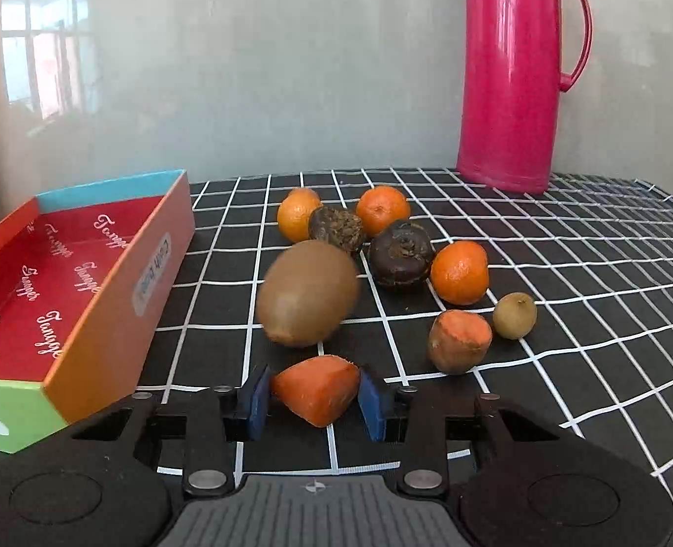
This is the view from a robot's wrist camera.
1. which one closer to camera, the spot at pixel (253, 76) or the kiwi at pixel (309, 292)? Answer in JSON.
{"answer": "kiwi at pixel (309, 292)"}
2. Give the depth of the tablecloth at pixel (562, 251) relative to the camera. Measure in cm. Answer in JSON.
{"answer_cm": 29.3}
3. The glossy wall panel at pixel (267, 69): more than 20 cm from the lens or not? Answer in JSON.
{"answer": true}
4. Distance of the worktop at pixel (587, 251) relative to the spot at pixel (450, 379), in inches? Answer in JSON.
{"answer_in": 9.2}
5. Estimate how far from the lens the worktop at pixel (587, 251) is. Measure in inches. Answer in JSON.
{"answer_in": 11.6}
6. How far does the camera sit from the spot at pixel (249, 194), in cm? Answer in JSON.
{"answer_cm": 39.2}
